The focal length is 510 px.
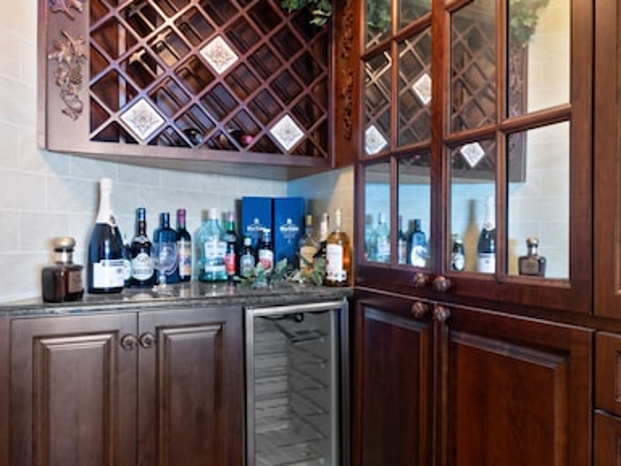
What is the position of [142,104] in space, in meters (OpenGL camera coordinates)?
(-0.60, 0.47, -2.02)

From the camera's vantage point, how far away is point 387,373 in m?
1.72

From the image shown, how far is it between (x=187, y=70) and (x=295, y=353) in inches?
49.2

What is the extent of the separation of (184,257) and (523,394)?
159cm

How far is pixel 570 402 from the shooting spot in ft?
3.27

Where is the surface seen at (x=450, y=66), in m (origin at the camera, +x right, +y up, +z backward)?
(0.41, 0.48, -1.47)

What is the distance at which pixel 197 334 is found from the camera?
1.80 metres

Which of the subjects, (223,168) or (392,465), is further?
(223,168)

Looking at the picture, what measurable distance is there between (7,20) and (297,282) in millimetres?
1291

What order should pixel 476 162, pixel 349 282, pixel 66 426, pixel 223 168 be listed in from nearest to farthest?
pixel 476 162 < pixel 66 426 < pixel 349 282 < pixel 223 168

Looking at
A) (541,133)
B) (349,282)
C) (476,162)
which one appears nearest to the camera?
(541,133)

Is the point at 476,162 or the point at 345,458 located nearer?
the point at 476,162

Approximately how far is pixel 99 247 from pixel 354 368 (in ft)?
3.42

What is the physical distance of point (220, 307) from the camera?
1.82 metres

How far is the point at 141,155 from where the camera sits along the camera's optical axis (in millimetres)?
1981

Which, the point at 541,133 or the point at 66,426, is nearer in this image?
the point at 541,133

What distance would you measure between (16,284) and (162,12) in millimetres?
1111

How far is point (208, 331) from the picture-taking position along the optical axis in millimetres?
1810

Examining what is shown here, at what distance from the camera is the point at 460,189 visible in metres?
1.43

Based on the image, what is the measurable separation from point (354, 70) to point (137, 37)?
0.79 m

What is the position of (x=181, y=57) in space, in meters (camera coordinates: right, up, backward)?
(-0.48, 0.67, -2.13)

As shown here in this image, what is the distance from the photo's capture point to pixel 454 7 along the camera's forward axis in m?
1.45

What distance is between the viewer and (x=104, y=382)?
5.57 ft
